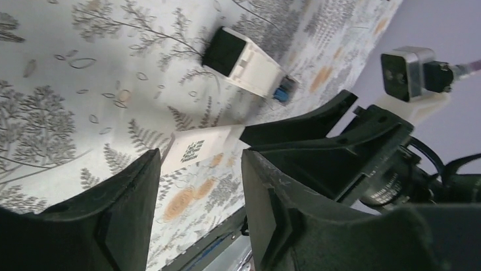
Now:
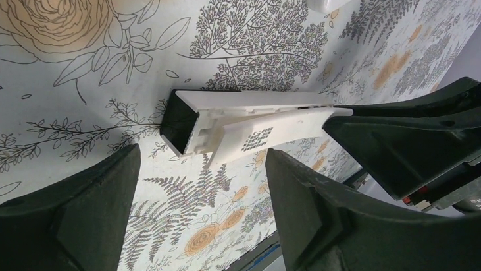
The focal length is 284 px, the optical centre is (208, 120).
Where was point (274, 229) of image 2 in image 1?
[224, 218]
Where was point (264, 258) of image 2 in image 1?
[210, 251]
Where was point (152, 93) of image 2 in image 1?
[201, 17]
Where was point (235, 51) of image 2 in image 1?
[253, 7]
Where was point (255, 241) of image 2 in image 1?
[209, 227]
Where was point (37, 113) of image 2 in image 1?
out of view
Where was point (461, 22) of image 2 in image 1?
[358, 57]
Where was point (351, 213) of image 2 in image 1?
on the gripper
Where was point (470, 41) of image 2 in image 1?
[359, 77]
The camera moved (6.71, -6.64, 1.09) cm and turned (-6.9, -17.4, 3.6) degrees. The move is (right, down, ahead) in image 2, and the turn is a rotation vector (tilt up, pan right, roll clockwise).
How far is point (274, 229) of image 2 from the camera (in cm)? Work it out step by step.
Same point in image 1: (224, 218)
Lens distortion: small
Corrected for the turn = (224, 218) rotated by (6.9, 17.4, -3.6) degrees = (318, 182)
Parallax in y = 182 - 229 = -47 px
Pixels from centre = 182 - 120 = 62 px
Depth = (focal length * move down - pixels from centre * move ahead) / parallax = (284 * (-6.64) - 62 * 1.09) / (-47) = (-1885.76 - 67.58) / (-47) = -1953.34 / (-47) = 41.6 cm
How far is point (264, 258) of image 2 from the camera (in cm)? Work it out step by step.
Same point in image 1: (210, 251)
Lens distortion: small
Corrected for the turn = (210, 251) rotated by (6.9, 17.4, -3.6) degrees = (304, 214)
Parallax in y = 214 - 258 = -44 px
Pixels from centre = 214 - 120 = 94 px
Depth = (focal length * move down - pixels from centre * move ahead) / parallax = (284 * (-6.64) - 94 * 1.09) / (-44) = (-1885.76 - 102.46) / (-44) = -1988.22 / (-44) = 45.2 cm
